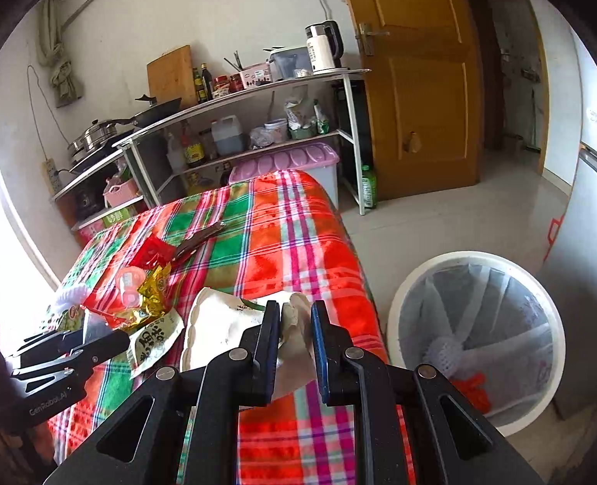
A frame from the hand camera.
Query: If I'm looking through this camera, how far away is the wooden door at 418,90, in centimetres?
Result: 90.2cm.
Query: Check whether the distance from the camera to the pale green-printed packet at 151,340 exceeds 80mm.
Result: Yes.
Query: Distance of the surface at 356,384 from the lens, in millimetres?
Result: 66mm.
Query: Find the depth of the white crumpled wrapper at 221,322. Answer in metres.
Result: 0.120m.
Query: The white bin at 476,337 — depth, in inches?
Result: 11.6in.
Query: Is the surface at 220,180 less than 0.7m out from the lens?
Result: No.
